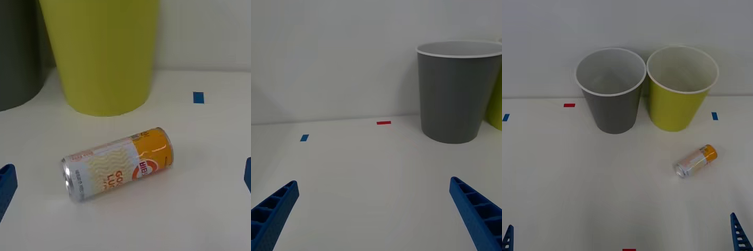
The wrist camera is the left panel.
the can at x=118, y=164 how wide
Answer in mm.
~52 mm.

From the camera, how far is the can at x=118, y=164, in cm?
~36.6 cm.

